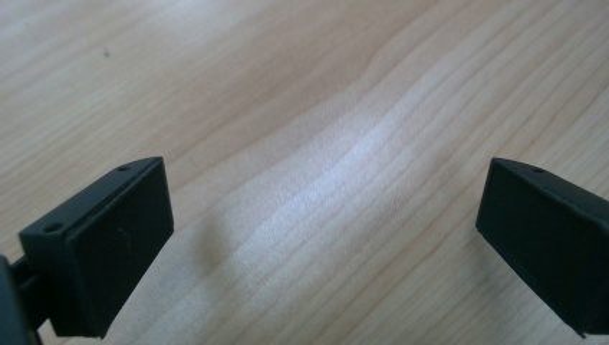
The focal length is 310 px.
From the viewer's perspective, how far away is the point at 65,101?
0.138 m

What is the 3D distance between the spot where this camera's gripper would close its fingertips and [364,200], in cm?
1.5

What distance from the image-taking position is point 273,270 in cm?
10.8

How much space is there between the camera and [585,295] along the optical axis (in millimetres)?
60

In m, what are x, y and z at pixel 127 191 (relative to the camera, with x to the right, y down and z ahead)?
(-0.038, 0.004, 0.067)

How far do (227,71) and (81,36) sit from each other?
0.079 m

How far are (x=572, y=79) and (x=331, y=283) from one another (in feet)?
0.429

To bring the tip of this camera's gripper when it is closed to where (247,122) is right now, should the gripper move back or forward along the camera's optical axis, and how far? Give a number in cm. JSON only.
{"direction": "forward", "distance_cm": 1.8}

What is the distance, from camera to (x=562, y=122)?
12.3 centimetres

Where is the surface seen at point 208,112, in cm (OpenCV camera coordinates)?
(-4.1, -2.5, 13.3)

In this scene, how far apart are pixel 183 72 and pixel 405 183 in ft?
0.354

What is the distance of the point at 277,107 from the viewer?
13.2 cm

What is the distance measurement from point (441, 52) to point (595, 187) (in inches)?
3.09

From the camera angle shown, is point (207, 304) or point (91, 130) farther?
point (91, 130)

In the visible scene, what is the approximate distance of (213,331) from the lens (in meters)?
0.102

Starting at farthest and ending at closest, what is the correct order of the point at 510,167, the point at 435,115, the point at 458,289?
the point at 435,115
the point at 458,289
the point at 510,167

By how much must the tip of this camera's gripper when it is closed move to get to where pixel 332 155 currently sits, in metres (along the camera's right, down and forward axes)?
(0.001, -0.008, 0.011)

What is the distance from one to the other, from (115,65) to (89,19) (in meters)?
0.036

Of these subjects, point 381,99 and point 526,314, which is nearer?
point 526,314

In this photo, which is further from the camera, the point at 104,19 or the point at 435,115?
the point at 104,19

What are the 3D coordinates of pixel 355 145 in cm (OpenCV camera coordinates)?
(2.0, -1.1, 12.4)

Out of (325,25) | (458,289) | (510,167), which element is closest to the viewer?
(510,167)

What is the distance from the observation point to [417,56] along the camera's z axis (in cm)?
13.8

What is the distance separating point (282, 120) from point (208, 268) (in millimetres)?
64

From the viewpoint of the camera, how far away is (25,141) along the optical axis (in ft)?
0.432

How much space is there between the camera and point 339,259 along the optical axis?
0.108 metres

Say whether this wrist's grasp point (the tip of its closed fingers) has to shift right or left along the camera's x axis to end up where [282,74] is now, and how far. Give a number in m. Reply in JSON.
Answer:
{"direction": "left", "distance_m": 0.020}
